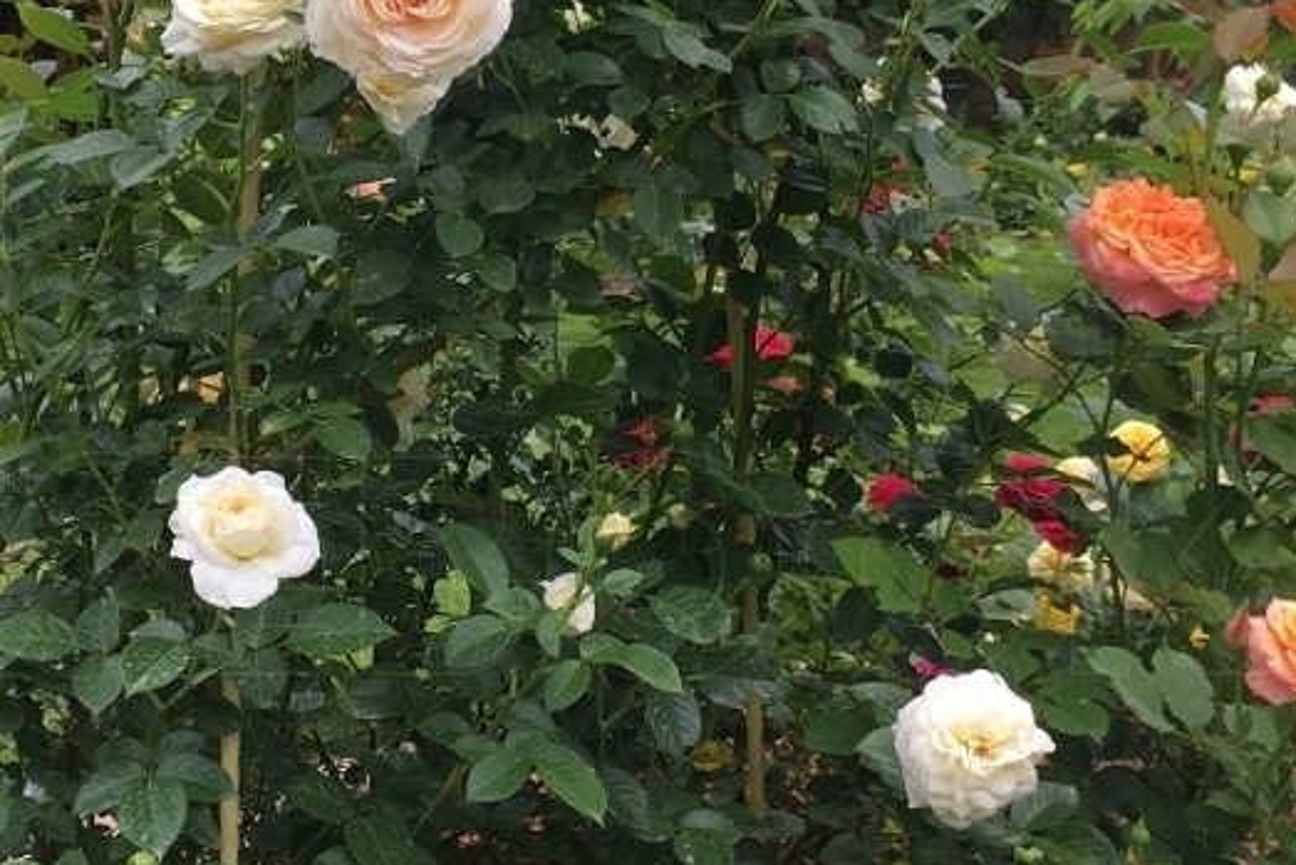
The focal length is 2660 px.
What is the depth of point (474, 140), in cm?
150.4
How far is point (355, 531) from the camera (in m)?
1.587
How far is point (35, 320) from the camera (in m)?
1.571
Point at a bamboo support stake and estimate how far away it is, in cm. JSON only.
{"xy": [752, 700], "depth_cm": 164.2}
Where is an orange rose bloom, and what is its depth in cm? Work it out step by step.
Location: (1151, 249)
Endpoints: (1081, 211), (1225, 288)
Apparent span = √((1225 - 1081)² + (288 - 211)²) = 163 px
Actual span ≈ 8.9 cm
Distance from the camera = focal length × actual span / apparent span = 2660 × 8.9 / 163 = 145.2 cm
